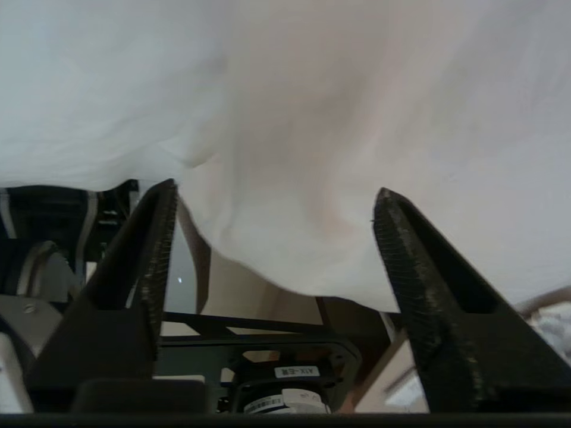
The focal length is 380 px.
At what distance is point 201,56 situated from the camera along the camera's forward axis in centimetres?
16.5

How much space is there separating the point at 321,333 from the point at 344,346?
2.5cm

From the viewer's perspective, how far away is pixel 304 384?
0.347 m

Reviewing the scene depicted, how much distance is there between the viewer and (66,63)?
0.152 meters

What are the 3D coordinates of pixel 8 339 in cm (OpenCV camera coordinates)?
(-23.3, 10.5, 30.0)

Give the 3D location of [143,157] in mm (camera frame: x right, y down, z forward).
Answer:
(-84, -33, 220)

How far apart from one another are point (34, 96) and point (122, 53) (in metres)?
0.048

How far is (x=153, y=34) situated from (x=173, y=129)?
57mm

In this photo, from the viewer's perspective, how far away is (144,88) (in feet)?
0.553

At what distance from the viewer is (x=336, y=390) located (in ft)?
1.210

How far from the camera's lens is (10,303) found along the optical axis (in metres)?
0.323

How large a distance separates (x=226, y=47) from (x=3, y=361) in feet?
1.030

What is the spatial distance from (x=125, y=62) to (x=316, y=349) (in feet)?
0.950

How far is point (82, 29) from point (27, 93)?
4.4cm

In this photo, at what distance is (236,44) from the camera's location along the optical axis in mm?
169

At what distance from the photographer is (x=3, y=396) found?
0.998 ft

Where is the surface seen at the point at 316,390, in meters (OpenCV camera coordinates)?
(0.027, 0.161, 0.352)

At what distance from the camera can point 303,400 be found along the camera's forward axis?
1.107 feet
